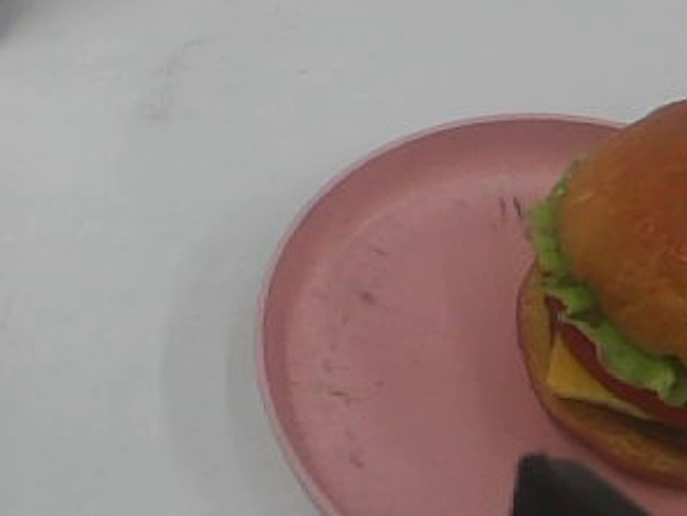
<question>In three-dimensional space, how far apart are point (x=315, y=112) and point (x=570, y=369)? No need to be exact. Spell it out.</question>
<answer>one hundred eighty-four millimetres</answer>
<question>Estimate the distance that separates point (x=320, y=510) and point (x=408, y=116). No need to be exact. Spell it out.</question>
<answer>one hundred eighty-nine millimetres</answer>
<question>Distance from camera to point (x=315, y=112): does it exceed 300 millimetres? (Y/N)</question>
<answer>Y</answer>
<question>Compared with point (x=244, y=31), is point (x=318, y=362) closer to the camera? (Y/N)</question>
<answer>Y</answer>
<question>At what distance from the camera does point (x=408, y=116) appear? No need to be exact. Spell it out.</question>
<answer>four hundred ninety-eight millimetres</answer>
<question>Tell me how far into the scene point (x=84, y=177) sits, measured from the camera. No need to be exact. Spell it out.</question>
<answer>four hundred sixty-six millimetres</answer>
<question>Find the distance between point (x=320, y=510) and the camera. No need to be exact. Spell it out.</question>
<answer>three hundred seventy-nine millimetres</answer>
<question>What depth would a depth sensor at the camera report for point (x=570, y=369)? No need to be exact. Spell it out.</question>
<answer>three hundred sixty-three millimetres</answer>
